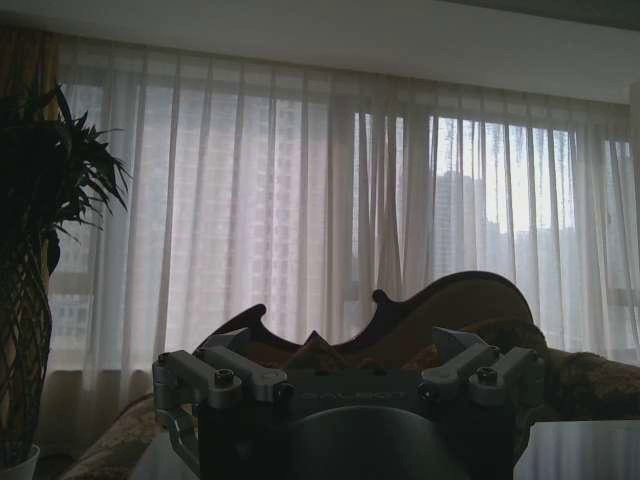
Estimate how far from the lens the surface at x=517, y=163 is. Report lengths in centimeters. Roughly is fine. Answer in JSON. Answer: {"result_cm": 270}
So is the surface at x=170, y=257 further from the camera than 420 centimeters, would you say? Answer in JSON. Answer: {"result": false}
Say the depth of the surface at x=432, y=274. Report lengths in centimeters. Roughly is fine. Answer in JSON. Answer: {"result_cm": 252}
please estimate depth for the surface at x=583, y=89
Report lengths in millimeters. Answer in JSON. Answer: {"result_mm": 2437}
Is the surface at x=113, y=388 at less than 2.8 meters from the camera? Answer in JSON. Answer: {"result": true}
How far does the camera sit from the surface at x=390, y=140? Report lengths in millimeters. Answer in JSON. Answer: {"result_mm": 2545}
